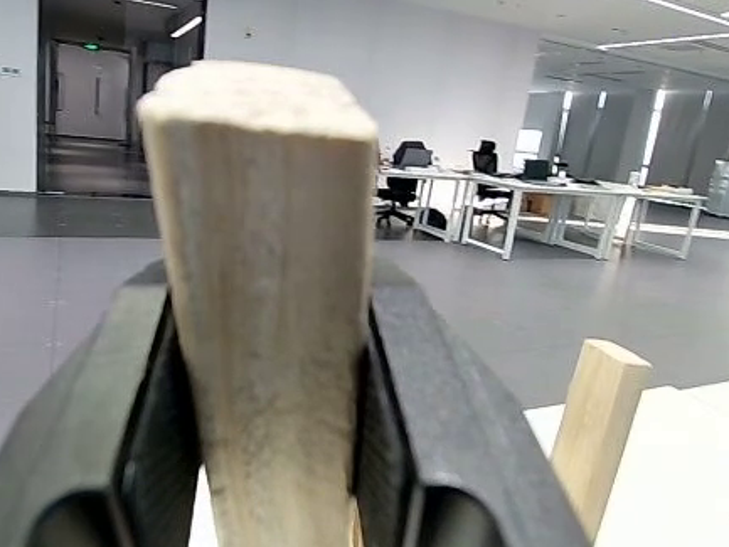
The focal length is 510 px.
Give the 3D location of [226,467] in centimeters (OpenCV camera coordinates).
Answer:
(-2.0, 2.8, 7.4)

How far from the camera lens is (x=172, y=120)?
0.053m

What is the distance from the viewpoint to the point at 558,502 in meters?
0.055

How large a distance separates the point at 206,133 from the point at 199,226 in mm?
11

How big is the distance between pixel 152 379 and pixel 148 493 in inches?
0.49

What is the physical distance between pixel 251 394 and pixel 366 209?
30 mm

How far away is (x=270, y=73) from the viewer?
0.223ft

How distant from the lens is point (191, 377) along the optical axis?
6.7 centimetres

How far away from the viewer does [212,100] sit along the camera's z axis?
5.6cm

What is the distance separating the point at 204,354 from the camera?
6.4 centimetres

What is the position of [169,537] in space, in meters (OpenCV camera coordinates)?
(-0.025, 0.033, 0.064)

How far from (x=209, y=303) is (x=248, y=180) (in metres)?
0.016

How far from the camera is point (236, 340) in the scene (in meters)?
0.064

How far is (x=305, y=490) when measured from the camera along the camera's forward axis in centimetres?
7.8

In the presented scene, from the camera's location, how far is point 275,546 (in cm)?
8.5

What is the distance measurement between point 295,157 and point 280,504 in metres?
0.054

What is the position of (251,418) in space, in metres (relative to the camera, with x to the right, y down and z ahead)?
(-0.016, 0.020, 0.070)
